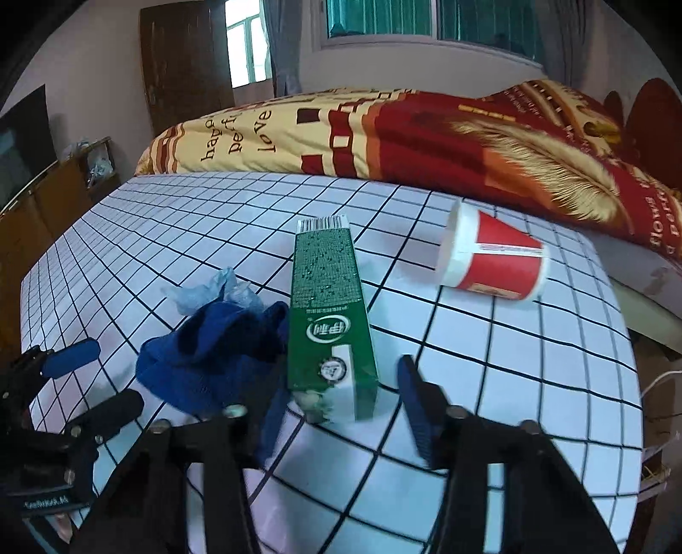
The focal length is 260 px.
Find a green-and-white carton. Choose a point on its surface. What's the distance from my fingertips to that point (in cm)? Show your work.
Where the fingertips would meet: at (346, 366), depth: about 12.9 cm
Green-and-white carton: at (332, 370), depth: about 10.1 cm
Forward = object depth - fingertip depth = 10.1 - 12.9 = -2.8 cm
Right of the fingertips: about -0.6 cm
Down from the fingertips: about -0.6 cm
Distance = sqrt(forward^2 + right^2 + down^2) = sqrt((-2.8)^2 + (-0.6)^2 + (-0.6)^2) = 2.9 cm
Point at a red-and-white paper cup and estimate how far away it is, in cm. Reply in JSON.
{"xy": [486, 256], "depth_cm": 15.2}
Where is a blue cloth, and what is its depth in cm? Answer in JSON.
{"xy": [197, 368], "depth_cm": 11.0}
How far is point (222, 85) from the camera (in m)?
1.771
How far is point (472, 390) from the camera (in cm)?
13.8
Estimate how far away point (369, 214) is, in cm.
28.7
